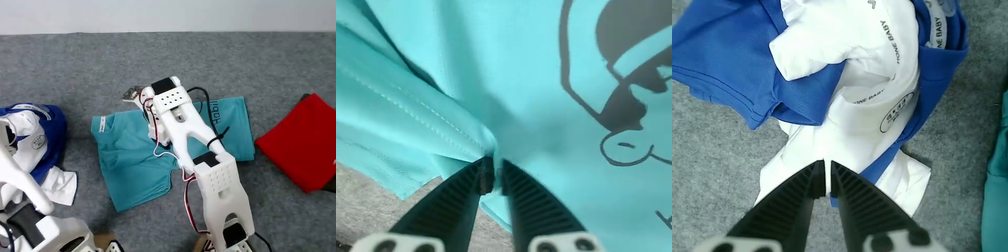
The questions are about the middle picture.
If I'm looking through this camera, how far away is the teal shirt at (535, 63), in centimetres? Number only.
11

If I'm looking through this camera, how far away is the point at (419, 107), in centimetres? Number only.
12

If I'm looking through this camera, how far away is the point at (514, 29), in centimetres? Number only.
10

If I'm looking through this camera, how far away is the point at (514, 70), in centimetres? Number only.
12

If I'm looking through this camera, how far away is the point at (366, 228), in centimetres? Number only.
22

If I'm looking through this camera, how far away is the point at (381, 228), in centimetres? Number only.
21

